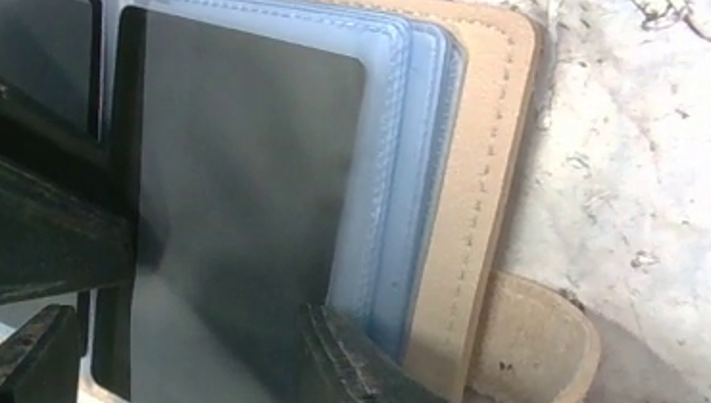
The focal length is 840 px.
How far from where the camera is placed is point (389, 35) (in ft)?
0.455

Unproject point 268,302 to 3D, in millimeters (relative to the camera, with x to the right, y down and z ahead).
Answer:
(-17, 19, 158)

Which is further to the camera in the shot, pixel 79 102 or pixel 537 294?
pixel 79 102

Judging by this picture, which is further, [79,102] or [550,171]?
[79,102]

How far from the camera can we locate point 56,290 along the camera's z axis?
0.519 feet

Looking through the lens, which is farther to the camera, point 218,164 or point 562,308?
point 218,164

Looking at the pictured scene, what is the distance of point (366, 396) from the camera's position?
0.100 m

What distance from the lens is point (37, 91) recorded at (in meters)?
0.182

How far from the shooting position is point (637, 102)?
4.99 inches

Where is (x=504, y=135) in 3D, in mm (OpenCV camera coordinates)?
(22, -10, 133)

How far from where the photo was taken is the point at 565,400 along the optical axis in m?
0.133

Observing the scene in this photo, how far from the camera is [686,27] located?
12.2 cm

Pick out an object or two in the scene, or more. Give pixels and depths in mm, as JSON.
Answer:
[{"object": "holder", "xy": [492, 175], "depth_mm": 135}, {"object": "card", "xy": [252, 194], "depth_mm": 155}]

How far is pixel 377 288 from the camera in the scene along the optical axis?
0.479 ft

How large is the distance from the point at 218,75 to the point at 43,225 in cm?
4.3

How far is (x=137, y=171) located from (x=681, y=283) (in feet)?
0.335

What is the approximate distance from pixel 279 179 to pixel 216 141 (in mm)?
16
